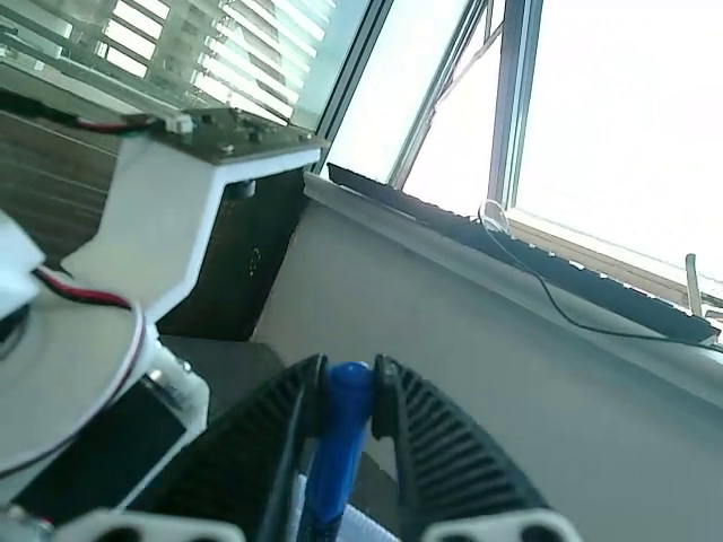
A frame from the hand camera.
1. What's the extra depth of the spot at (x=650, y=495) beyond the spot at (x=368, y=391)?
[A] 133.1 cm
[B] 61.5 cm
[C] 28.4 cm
C
